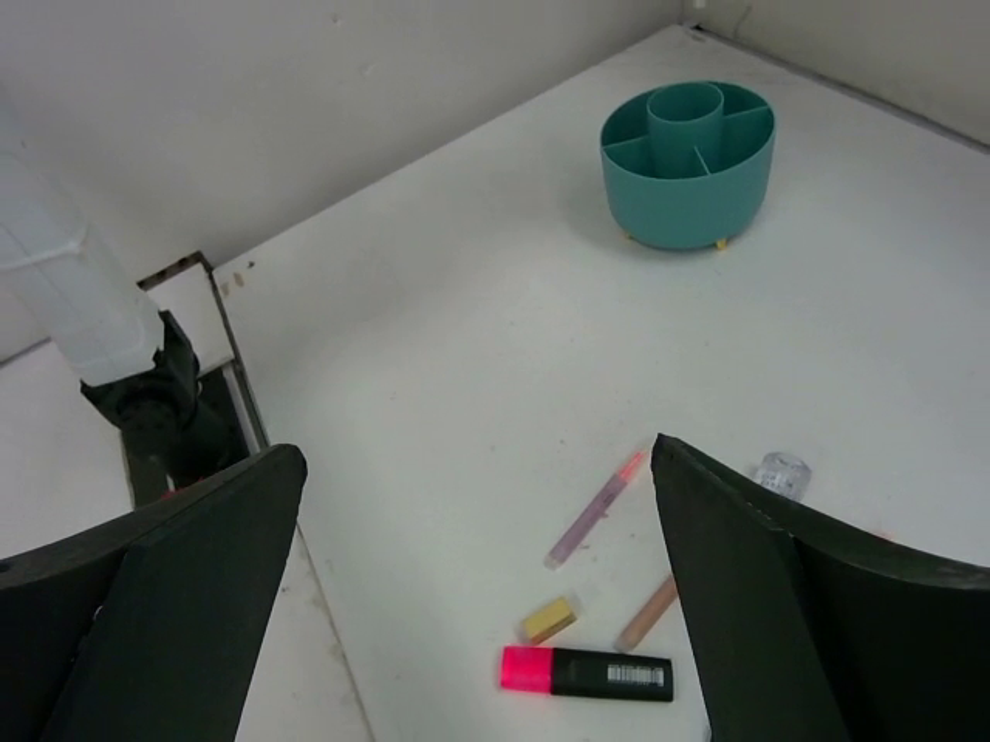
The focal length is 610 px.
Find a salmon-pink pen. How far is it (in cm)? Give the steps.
Position in the image: (613, 487)
Endpoints: (548, 568), (644, 450)
Apparent size = sqrt((644 - 548)**2 + (568 - 450)**2) = 152 px
Real size ~ 11.3 cm
Depth = focal length * real size / apparent size = 610 * 11.3 / 152 = 45.3 cm
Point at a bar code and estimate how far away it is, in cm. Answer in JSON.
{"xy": [621, 673], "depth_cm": 36.4}
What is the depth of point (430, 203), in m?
0.714
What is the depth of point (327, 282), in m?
0.673
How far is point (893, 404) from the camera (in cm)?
43.7
